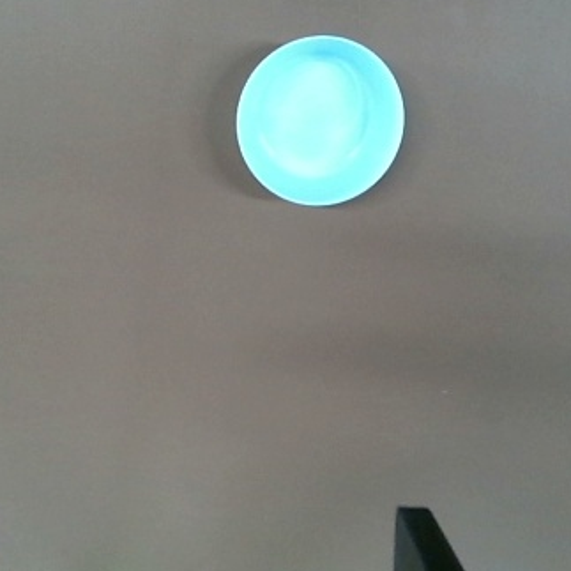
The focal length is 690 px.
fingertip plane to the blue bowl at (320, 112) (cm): 38
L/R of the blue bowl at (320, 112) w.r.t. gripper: right
